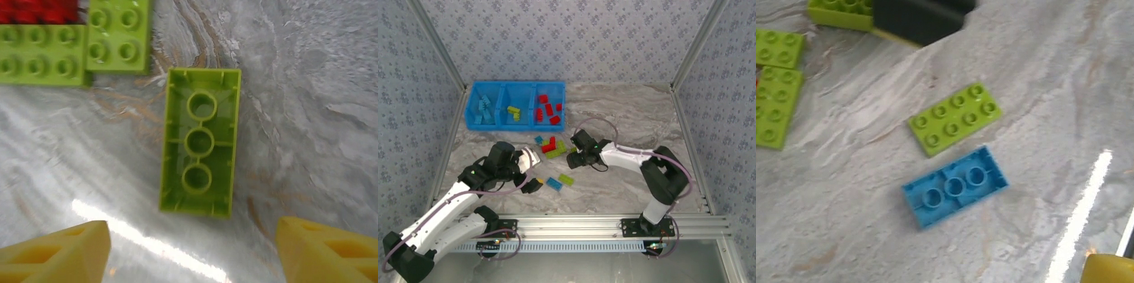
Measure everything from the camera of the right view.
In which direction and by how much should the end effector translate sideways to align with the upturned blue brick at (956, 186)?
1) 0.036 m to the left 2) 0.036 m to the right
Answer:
2)
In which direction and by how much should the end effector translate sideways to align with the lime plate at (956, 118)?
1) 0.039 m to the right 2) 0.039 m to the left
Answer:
1)
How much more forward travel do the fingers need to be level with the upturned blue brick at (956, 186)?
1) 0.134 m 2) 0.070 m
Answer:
1)
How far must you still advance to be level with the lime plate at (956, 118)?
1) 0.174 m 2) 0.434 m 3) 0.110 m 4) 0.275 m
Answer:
1)
